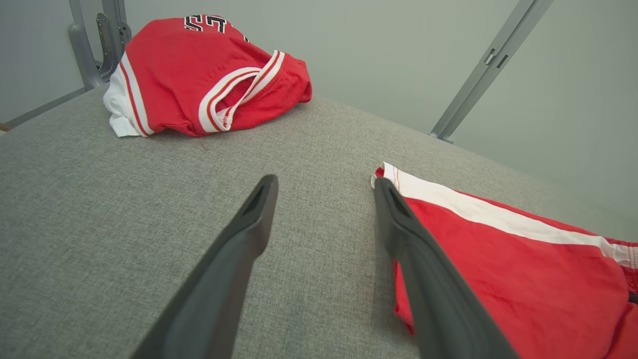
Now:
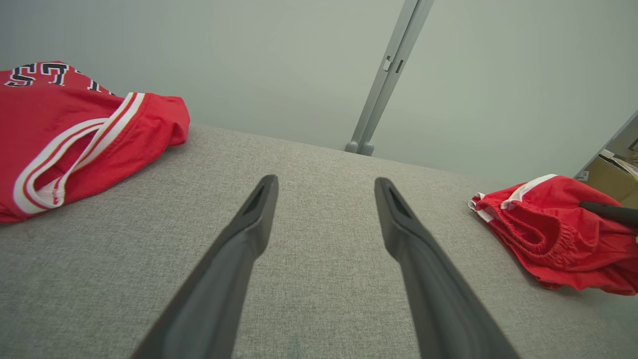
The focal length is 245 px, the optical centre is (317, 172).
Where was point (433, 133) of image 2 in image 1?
[522, 140]
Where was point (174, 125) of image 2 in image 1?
[307, 84]
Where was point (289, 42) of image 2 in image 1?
[394, 24]
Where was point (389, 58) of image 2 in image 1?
[493, 51]
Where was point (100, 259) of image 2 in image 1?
[259, 176]
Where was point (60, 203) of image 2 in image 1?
[228, 128]
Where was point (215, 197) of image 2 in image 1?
[335, 150]
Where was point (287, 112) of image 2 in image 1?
[374, 94]
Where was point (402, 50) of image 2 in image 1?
[510, 44]
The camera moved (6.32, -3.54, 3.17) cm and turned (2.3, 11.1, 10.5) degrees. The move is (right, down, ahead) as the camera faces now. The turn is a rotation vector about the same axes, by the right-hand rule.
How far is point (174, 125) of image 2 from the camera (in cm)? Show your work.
In image 1: (307, 84)
Lens distortion: small
With the camera's turn undone = (307, 84) rotated by (-2.3, -11.1, -10.5) degrees = (244, 100)
Parallax in x = 244 - 174 = 70 px
Pixels from centre = 244 - 317 = -73 px
Depth = (focal length × move right - pixels from centre × move ahead) / parallax = (245 × 6.32 - (-73) × 3.17) / 70 = (1548.4 - (-231.41)) / 70 = 1779.81 / 70 = 25.4 cm
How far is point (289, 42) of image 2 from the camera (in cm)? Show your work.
In image 1: (394, 24)
Lens distortion: small
With the camera's turn undone = (394, 24) rotated by (-2.3, -11.1, -10.5) degrees = (318, 35)
Parallax in x = 318 - 289 = 29 px
Pixels from centre = 318 - 317 = 1 px
Depth = (focal length × move right - pixels from centre × move ahead) / parallax = (245 × 6.32 - 1 × 3.17) / 29 = (1548.4 - 3.17) / 29 = 1545.23 / 29 = 53.3 cm
